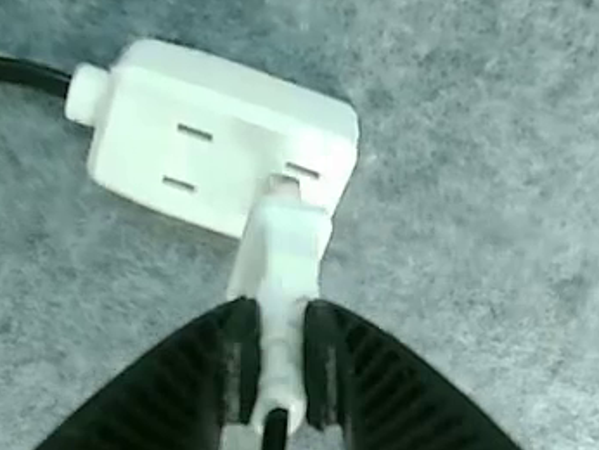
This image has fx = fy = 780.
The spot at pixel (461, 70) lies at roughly 15.5 centimetres from the camera.
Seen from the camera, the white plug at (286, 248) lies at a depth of 13.6 centimetres.
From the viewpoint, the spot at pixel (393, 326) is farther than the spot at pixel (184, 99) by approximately 4.5 centimetres.
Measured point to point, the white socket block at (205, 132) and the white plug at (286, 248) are 2.9 centimetres apart.
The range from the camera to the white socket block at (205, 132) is 14.8 centimetres.
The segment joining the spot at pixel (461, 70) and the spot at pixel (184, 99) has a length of 5.5 centimetres.
